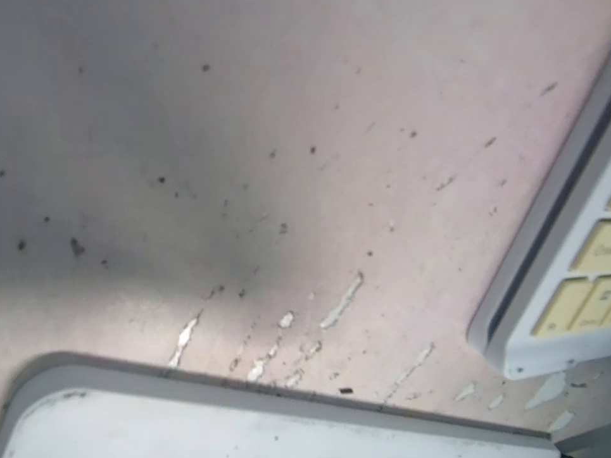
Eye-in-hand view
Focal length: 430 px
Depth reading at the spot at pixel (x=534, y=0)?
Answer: 10.6 cm
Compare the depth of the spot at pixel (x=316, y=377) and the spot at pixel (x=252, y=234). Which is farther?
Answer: The spot at pixel (x=316, y=377)
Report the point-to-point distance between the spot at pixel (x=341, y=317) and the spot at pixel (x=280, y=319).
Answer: 1.9 cm
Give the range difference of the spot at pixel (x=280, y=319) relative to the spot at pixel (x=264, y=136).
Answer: 2.3 cm
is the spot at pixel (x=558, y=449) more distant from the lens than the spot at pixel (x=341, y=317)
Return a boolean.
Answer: True
